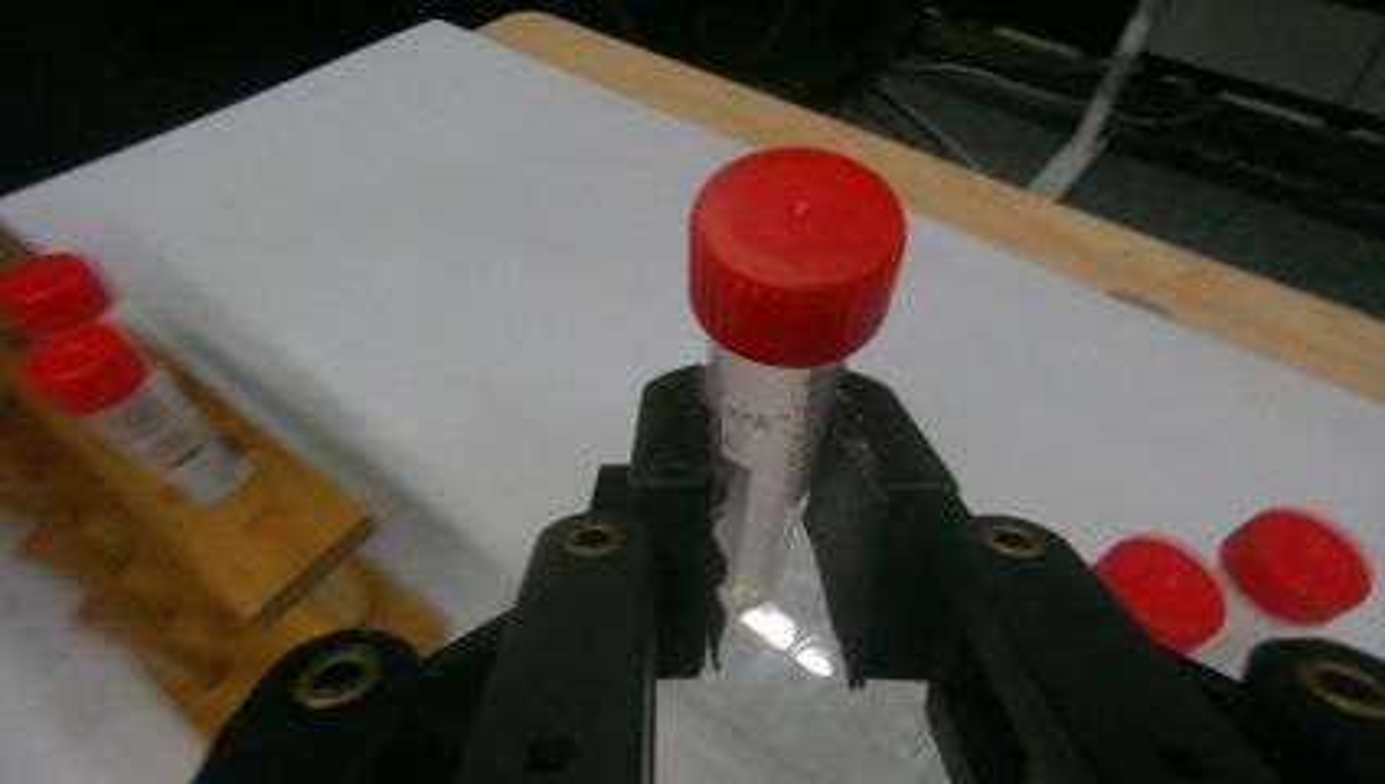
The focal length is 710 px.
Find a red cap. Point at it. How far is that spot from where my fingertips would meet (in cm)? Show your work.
Where the fingertips would meet: at (747, 433), depth: about 11.2 cm
Red cap: at (795, 243), depth: about 5.3 cm
Forward = object depth - fingertip depth = 5.3 - 11.2 = -5.9 cm
Right of the fingertips: about -0.1 cm
Down from the fingertips: about -1.8 cm
Total distance = sqrt(forward^2 + right^2 + down^2) = sqrt((-5.9)^2 + (-0.1)^2 + (-1.8)^2) = 6.2 cm
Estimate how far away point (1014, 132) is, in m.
1.649
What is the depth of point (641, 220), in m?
0.404
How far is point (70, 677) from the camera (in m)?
0.237
